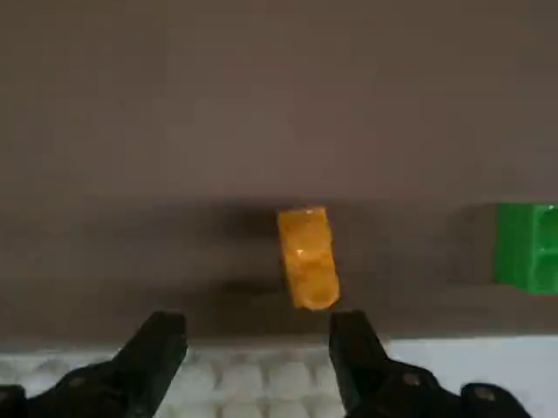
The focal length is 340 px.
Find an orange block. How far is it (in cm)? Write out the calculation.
Position in the image: (308, 255)
Edges: (301, 208), (317, 310)
Apparent span = sqrt((317 - 301)^2 + (310 - 208)^2) = 103 px
True span ≈ 6.5 cm
Distance from the camera = focal length * true span / apparent span = 340 * 6.5 / 103 = 21.5 cm
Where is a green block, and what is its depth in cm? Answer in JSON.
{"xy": [526, 246], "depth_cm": 23.7}
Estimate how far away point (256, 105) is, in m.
0.244
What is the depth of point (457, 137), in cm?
25.7
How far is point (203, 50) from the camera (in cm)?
23.8
